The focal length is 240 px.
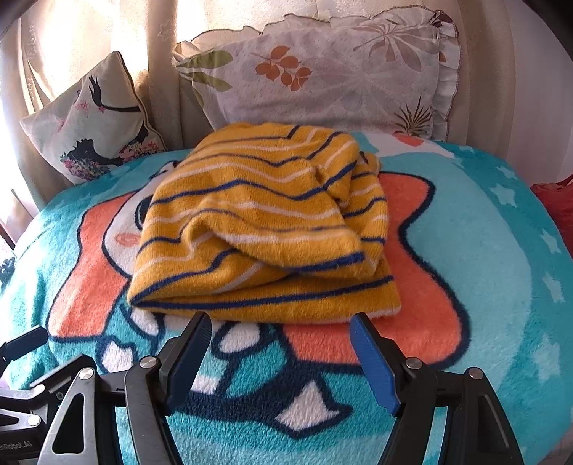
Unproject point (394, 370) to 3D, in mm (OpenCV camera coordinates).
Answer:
(38, 47, 65)

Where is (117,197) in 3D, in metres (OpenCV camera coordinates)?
(-0.291, -0.067, 0.328)

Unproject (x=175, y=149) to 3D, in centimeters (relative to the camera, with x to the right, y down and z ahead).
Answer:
(-25.4, -19.7, 47.7)

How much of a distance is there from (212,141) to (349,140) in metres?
0.156

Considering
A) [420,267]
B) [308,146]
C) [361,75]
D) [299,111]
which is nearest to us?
[420,267]

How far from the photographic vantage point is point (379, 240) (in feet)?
0.468

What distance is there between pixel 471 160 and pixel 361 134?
21.2 centimetres

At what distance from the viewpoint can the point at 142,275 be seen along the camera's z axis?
0.512ft

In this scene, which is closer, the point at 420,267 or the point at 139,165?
the point at 420,267

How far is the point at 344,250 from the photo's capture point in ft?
0.415

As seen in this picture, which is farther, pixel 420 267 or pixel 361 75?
pixel 361 75

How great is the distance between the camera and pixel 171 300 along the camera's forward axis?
0.158 meters

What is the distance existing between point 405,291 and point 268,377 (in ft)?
0.389

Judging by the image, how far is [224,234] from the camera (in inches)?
5.90

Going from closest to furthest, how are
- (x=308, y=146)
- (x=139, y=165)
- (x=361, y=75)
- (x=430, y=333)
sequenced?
(x=430, y=333) → (x=308, y=146) → (x=361, y=75) → (x=139, y=165)

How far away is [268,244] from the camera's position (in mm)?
139

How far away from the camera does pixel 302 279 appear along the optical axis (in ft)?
0.521

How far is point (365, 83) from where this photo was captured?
0.298 m

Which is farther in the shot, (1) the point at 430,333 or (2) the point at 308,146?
(2) the point at 308,146

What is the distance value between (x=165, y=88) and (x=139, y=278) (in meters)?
0.403

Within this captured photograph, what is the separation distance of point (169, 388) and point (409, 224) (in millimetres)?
230

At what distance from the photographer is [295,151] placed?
0.214 meters

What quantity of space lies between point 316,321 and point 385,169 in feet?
0.765
